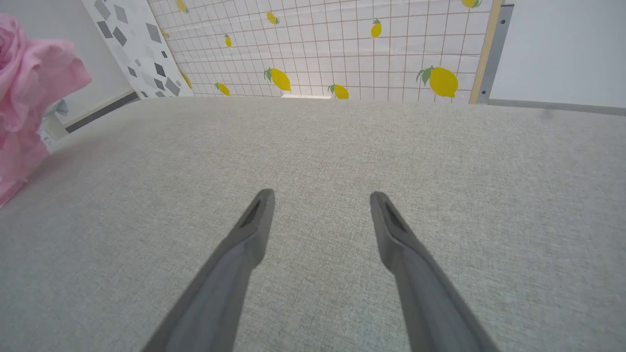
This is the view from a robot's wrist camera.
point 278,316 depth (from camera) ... 13.7 centimetres.
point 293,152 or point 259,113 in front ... Point 293,152.
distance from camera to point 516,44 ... 63.1 centimetres.
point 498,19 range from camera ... 52.1 centimetres.
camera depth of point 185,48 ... 96.5 centimetres.
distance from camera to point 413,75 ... 66.2 centimetres.
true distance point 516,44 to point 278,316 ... 87.0 centimetres.
